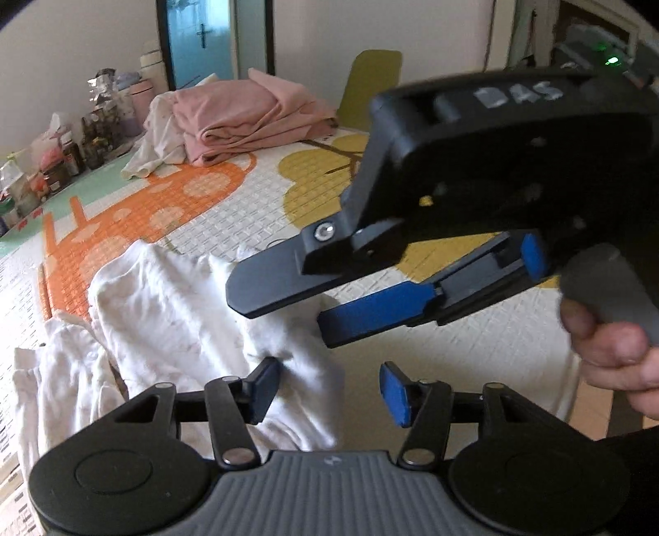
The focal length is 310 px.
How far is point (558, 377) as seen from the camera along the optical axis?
0.657ft

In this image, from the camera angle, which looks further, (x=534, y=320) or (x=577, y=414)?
(x=534, y=320)

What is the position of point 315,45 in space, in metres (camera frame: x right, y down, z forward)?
(-0.090, -1.379, 1.329)

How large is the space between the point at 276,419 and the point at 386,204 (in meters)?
0.12

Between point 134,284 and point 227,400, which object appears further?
point 134,284

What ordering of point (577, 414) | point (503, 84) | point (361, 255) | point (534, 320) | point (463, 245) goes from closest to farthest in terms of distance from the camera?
point (503, 84) → point (361, 255) → point (577, 414) → point (534, 320) → point (463, 245)

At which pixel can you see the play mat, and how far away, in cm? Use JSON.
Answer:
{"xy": [231, 215], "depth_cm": 34.3}

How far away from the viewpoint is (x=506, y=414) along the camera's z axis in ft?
0.25

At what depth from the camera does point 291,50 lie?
1403 millimetres

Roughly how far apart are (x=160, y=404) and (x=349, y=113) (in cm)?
140.0

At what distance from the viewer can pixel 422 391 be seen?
97 mm

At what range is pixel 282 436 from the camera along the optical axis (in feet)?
0.48

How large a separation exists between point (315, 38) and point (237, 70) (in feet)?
2.02

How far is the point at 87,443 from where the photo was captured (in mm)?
49

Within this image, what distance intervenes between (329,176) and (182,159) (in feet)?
0.97

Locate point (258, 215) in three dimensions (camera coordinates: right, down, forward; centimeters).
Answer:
(-8.4, -8.7, 34.3)

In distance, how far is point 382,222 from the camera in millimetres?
69

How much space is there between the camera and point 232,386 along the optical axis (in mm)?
96
